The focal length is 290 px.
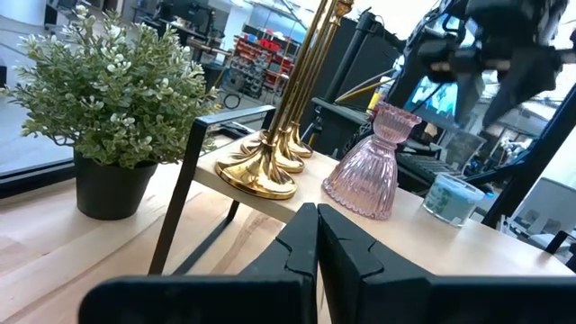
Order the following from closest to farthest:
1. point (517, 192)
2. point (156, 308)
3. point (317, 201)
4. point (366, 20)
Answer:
point (156, 308)
point (317, 201)
point (517, 192)
point (366, 20)

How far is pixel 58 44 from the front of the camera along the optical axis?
0.820ft

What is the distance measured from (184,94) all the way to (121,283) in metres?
0.282

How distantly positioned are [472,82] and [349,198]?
0.711 ft

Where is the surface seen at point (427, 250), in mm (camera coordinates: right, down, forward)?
(108, 68, 229)

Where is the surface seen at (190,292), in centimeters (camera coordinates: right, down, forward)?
(-1.2, 1.5, 3.5)

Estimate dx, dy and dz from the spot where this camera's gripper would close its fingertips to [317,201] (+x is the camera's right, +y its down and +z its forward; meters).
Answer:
(0.012, 0.011, 0.129)

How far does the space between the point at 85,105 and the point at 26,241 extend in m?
0.143

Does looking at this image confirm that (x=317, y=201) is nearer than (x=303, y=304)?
No

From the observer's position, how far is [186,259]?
1.073 feet

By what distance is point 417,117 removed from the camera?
270 millimetres

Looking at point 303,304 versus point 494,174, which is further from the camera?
point 494,174

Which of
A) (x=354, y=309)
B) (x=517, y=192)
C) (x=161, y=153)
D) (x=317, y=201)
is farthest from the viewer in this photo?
(x=517, y=192)

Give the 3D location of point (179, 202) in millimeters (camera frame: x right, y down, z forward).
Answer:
(-83, 28, 218)

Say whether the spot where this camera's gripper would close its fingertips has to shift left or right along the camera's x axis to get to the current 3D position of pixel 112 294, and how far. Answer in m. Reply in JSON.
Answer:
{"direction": "left", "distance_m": 0.032}

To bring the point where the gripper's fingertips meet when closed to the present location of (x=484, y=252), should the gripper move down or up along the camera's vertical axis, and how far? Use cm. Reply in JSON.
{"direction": "down", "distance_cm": 6.5}

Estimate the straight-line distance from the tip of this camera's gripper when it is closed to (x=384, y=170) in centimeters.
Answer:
16.7

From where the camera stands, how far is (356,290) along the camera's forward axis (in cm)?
6.1

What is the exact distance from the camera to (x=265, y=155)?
22.3cm

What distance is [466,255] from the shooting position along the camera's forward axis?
251mm

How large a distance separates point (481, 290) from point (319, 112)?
126.3 centimetres

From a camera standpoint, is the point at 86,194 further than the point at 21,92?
Yes

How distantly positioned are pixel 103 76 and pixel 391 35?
1163mm

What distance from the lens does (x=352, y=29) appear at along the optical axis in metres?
1.207

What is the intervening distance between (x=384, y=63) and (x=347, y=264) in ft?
4.266

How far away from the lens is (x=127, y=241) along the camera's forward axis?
317mm

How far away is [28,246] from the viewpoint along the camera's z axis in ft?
0.874
